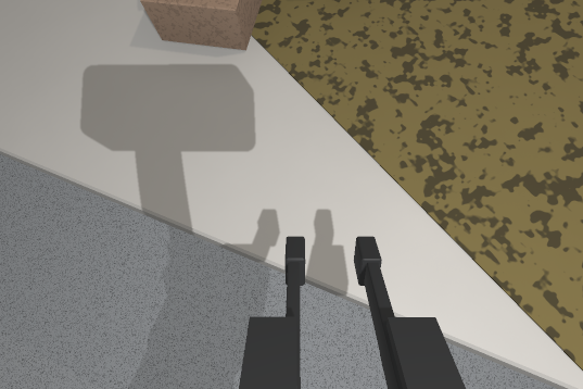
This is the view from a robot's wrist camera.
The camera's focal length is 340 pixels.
Operator: Left/right offset of the point at (71, 45) with respect to the end effector? Round it. Use a full sentence.
Robot: To line the gripper up with the point at (71, 45), it needs to move 8 inches left.
Operator: Along the gripper's forward direction, how far do the fingertips have left to the point at (71, 45)? Round it. Use a full sentence.
Robot: Projected onto the approach axis, the distance from the fingertips to the point at (71, 45) comes to 8 inches.
